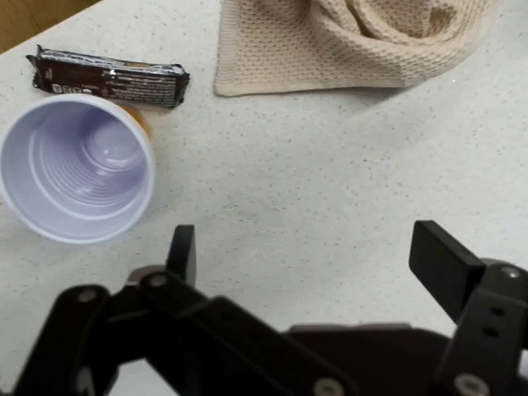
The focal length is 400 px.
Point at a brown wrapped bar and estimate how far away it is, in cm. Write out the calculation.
Location: (109, 80)
Opposite edges: (34, 68), (186, 88)
Size in the image = √((186 - 34)² + (88 - 68)²) = 153 px
Real size ≈ 12.3 cm
Depth = focal length × real size / size in the image = 400 × 12.3 / 153 = 32.2 cm
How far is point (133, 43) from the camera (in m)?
0.339
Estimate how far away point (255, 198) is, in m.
0.395
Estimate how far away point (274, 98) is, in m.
0.364
